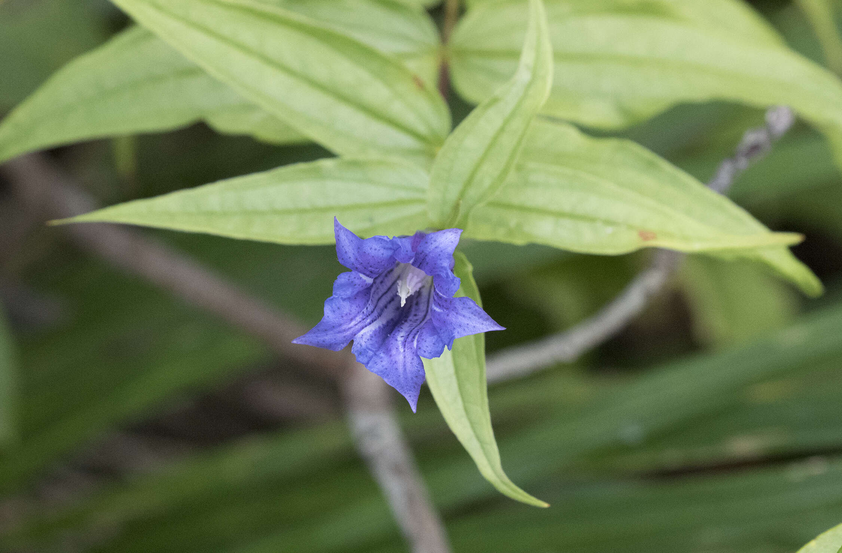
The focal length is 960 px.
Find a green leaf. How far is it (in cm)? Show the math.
Pixel: (290, 204)
Edge pixels: (68, 219), (424, 194)
Size in the image = √((424 - 68)² + (219 - 194)²) = 357 px
Actual size ≈ 5.9 cm
Distance = focal length × actual size / size in the image = 960 × 5.9 / 357 = 15.9 cm
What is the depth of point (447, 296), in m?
0.15
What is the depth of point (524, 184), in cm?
16.1
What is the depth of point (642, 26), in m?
0.19
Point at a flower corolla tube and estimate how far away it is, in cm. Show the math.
Pixel: (397, 304)
Edge pixels: (296, 343), (453, 274)
Size in the image = √((453 - 296)² + (343 - 274)²) = 171 px
Actual size ≈ 2.7 cm
Distance = focal length × actual size / size in the image = 960 × 2.7 / 171 = 15.2 cm
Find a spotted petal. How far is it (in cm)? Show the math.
Pixel: (405, 349)
Edge pixels: (396, 389), (425, 287)
Size in the image = √((425 - 396)² + (389 - 287)²) = 106 px
Actual size ≈ 1.7 cm
Distance = focal length × actual size / size in the image = 960 × 1.7 / 106 = 15.4 cm
